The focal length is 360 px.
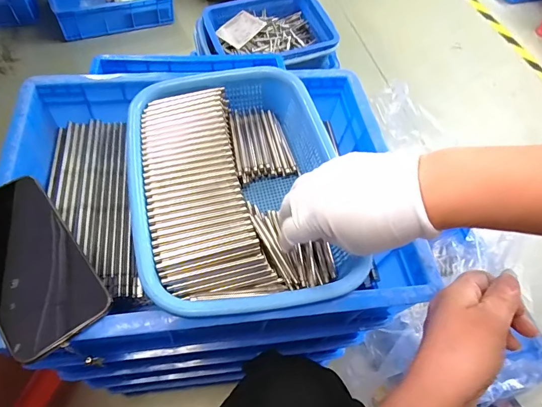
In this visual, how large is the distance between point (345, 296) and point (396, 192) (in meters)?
0.11

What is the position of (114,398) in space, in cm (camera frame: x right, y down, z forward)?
(-29.7, 36.9, 66.8)

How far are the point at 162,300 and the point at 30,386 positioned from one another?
1.527ft

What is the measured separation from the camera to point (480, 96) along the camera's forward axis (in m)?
1.33

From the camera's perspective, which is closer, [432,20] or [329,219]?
[329,219]

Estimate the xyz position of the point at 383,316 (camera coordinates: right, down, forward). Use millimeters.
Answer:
(124, 125, 413)

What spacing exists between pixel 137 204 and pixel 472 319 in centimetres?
29.4

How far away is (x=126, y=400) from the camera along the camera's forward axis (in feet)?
2.20

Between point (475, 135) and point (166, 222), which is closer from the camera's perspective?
point (166, 222)

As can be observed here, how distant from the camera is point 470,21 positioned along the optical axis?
1434 mm

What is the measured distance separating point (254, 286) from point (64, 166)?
0.913ft

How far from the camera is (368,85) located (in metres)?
1.25

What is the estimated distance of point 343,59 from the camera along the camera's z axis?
1.38 meters

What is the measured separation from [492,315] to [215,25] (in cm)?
93.0

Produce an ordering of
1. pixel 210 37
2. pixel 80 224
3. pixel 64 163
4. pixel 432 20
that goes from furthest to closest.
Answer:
pixel 432 20 > pixel 210 37 > pixel 64 163 > pixel 80 224

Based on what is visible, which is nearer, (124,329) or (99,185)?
(124,329)

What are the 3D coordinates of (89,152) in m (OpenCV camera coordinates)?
(-0.226, -0.064, 0.436)

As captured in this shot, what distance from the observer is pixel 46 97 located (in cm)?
42.1

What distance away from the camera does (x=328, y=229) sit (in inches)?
11.19

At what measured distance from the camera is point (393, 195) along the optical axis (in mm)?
261

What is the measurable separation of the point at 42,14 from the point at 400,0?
53.72 inches

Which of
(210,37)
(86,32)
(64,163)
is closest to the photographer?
(64,163)

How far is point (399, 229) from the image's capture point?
264mm
